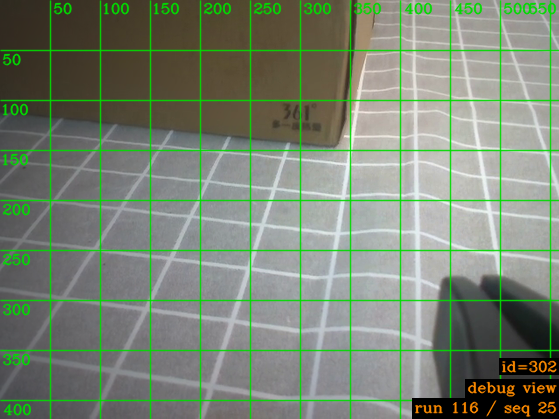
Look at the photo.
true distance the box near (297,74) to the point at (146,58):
4.3 in
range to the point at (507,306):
3.5 in
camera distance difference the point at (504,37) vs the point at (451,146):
6.4 in
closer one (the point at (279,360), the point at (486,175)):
the point at (279,360)
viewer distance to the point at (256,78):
14.6 in
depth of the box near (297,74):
14.2 in
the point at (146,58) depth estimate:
14.9 in
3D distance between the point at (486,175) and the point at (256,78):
6.9 in
